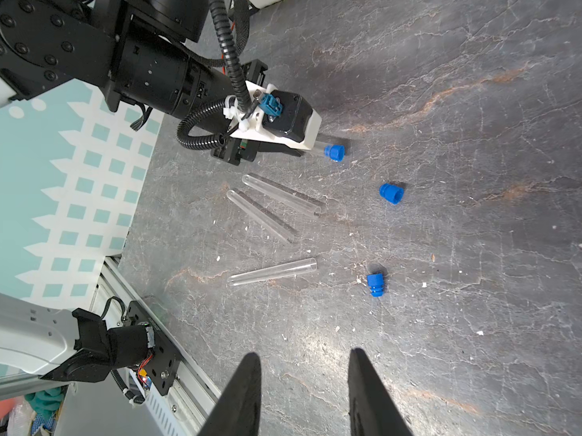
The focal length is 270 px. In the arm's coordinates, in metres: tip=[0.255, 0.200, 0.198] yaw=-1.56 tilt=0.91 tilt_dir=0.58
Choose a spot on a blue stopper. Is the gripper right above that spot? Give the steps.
Blue stopper: pixel (392, 192)
Spot straight below the gripper: (417, 329)
Error right in the image ~ -0.009 m
Error up in the image ~ 0.119 m
Image right, in the arm's axes = (cos(yaw), sin(yaw)) = (cos(-1.56), sin(-1.56)) = (0.011, -1.000)
Image up, in the arm's axes = (-sin(yaw), cos(yaw)) = (1.000, 0.011)
Move = error right * image right + error up * image up = -0.009 * (0.011, -1.000) + 0.119 * (1.000, 0.011) = (0.119, 0.010) m
Target = tip + move = (0.255, 0.200) + (0.119, 0.010) = (0.374, 0.210) m
Distance to move = sqrt(0.119**2 + 0.010**2) = 0.119 m
Lined up (within 0.02 m)? 0.119 >= 0.02, so no
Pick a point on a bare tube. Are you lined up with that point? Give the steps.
Bare tube: pixel (302, 205)
Spot straight below the gripper: (417, 329)
Error right in the image ~ -0.123 m
Error up in the image ~ 0.130 m
Image right, in the arm's axes = (cos(yaw), sin(yaw)) = (cos(-1.56), sin(-1.56)) = (0.011, -1.000)
Image up, in the arm's axes = (-sin(yaw), cos(yaw)) = (1.000, 0.011)
Move = error right * image right + error up * image up = -0.123 * (0.011, -1.000) + 0.130 * (1.000, 0.011) = (0.129, 0.124) m
Target = tip + move = (0.255, 0.200) + (0.129, 0.124) = (0.384, 0.324) m
Distance to move = sqrt(0.129**2 + 0.124**2) = 0.179 m
Lined up (within 0.02 m)? 0.179 >= 0.02, so no
